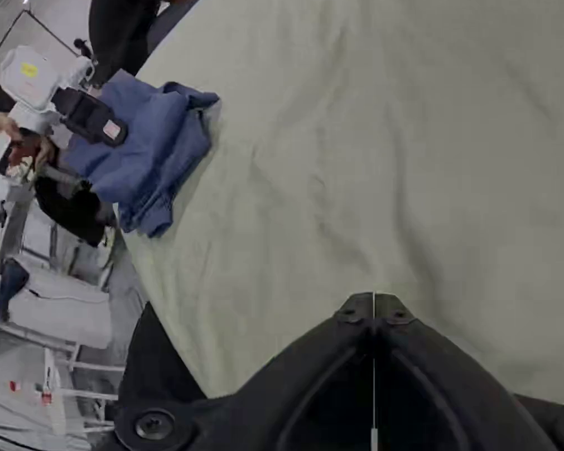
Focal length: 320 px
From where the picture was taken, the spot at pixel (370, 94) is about 9.2 inches away.
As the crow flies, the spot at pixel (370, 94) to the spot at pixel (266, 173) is 4.5 inches.
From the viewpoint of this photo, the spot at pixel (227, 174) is 12.6 inches away.
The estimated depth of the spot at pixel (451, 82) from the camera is 7.4 inches.
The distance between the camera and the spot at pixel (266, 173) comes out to 11.2 inches.
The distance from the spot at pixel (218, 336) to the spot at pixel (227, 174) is 6.1 inches.
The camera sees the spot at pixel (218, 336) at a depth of 10.5 inches.
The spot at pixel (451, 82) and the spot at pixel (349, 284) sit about 6.3 inches from each other.
